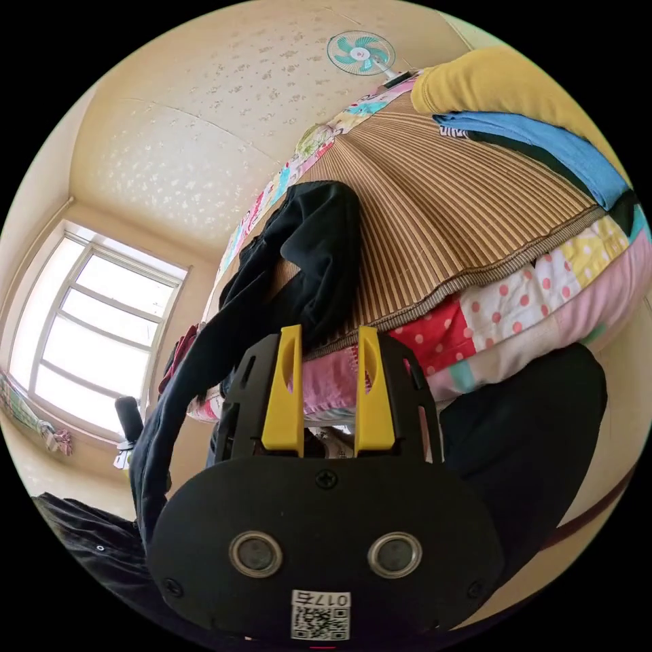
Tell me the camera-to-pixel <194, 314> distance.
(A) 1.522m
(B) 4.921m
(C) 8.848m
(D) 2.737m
(A) 1.522m
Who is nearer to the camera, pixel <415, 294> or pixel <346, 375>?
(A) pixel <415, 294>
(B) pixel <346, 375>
(A) pixel <415, 294>
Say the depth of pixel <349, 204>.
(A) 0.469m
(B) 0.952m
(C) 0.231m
(C) 0.231m
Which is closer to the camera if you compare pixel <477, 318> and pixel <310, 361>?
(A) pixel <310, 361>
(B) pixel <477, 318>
(B) pixel <477, 318>
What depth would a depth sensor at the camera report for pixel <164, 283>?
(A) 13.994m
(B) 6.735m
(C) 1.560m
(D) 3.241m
(C) 1.560m
